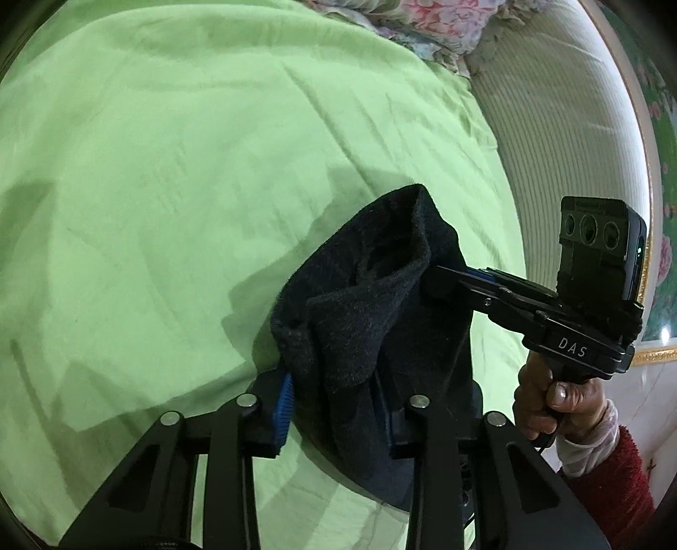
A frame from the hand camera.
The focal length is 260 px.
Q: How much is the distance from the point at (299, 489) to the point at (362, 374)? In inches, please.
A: 3.9 inches
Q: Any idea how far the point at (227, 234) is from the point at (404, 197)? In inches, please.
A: 3.9 inches
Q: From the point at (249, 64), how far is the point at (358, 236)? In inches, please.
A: 5.1 inches
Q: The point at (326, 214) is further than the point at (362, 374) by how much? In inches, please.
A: 2.0 inches
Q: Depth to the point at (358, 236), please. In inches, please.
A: 5.4 inches
